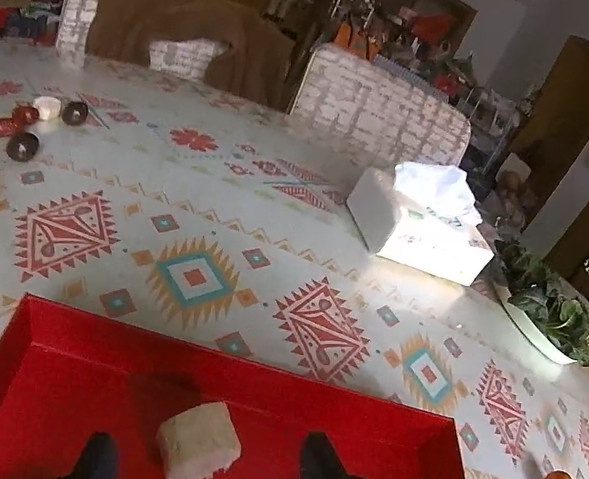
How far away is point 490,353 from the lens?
0.36m

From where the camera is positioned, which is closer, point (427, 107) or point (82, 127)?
point (82, 127)

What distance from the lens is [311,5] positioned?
2.94 metres

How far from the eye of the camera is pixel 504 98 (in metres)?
3.48

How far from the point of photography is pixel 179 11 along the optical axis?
0.72 m

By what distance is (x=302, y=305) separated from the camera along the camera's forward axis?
28.4 cm

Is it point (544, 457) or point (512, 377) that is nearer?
point (544, 457)

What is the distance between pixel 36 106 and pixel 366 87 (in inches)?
26.19

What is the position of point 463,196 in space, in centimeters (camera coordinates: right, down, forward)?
(18.4, -5.3, 42.4)

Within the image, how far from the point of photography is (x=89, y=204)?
0.27 meters

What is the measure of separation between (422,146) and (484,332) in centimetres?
60.7

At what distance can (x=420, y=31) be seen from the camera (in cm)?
275.4

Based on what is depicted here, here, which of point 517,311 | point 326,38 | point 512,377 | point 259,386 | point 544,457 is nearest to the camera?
point 259,386

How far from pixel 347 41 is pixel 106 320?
2.55 m

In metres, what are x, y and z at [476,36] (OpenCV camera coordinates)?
(2.171, -2.414, 4.066)

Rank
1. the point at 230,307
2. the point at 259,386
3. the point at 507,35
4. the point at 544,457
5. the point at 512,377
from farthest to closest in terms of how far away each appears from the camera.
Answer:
the point at 507,35
the point at 512,377
the point at 544,457
the point at 230,307
the point at 259,386

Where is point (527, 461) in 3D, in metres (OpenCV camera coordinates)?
(0.206, 0.165, 0.270)

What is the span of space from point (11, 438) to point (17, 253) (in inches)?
4.88

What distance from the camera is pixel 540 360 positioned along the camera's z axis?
41.3 cm

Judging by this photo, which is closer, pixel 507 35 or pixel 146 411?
pixel 146 411

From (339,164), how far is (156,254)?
343 millimetres

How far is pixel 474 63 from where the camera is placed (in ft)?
13.83

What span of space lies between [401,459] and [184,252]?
193 millimetres
